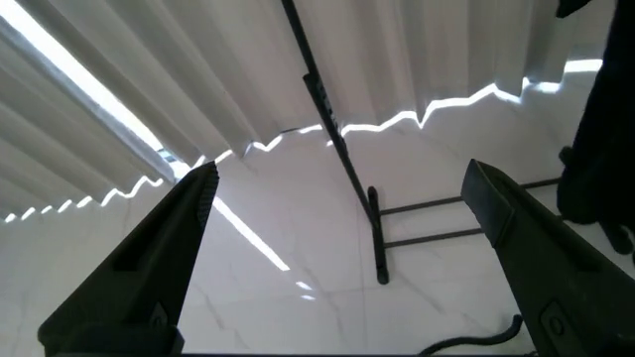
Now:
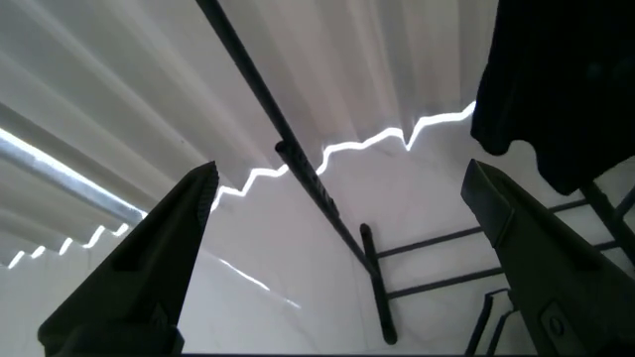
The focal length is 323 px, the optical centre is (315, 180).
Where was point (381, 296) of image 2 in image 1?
[379, 245]
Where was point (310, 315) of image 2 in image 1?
[316, 259]
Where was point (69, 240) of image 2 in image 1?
[114, 190]
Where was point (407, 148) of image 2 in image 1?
[420, 126]
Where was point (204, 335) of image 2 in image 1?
[223, 270]
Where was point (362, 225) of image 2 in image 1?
[370, 187]
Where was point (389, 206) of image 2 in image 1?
[396, 175]
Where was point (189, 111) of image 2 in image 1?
[230, 76]
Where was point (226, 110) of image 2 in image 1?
[261, 78]
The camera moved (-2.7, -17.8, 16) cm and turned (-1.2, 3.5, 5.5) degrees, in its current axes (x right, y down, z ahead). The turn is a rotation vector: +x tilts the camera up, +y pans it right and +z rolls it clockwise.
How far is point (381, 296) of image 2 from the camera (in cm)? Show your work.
Match in image 1: (379, 245)
Lens distortion: small
Corrected for the turn = (379, 245) rotated by (1.2, -3.5, -5.5) degrees = (364, 232)
Disparity in y = 232 − 296 = -64 px
Pixels from centre = 232 − 180 = 52 px
Depth = (focal length × move down − pixels from centre × move ahead) ÷ disparity = (323 × (-17.8) − 52 × 16) ÷ (-64) = (-5749.4 − 832) ÷ (-64) = -6581.4 ÷ (-64) = 102.8 cm
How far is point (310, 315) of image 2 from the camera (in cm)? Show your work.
Match in image 1: (316, 259)
Lens distortion: small
Corrected for the turn = (316, 259) rotated by (1.2, -3.5, -5.5) degrees = (304, 252)
Disparity in y = 252 − 315 = -63 px
Pixels from centre = 252 − 180 = 72 px
Depth = (focal length × move down − pixels from centre × move ahead) ÷ disparity = (323 × (-17.8) − 72 × 16) ÷ (-63) = (-5749.4 − 1152) ÷ (-63) = -6901.4 ÷ (-63) = 109.5 cm
